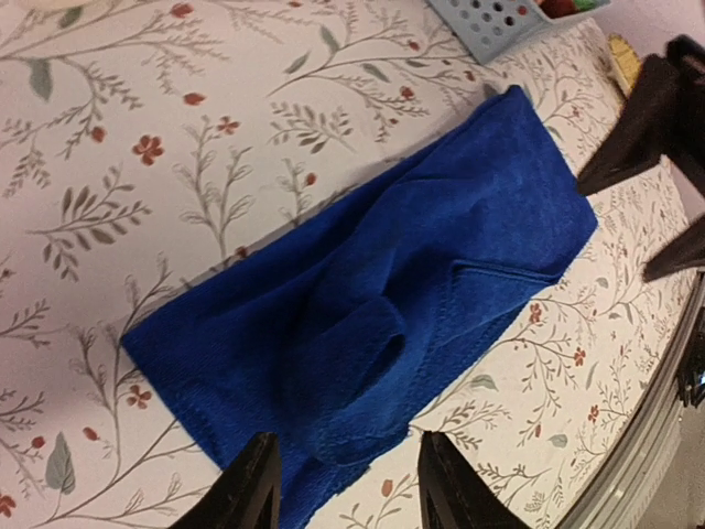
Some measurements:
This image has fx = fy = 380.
- Is the plain royal blue terry towel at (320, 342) less than 10 centimetres from where the fingers end?
- yes
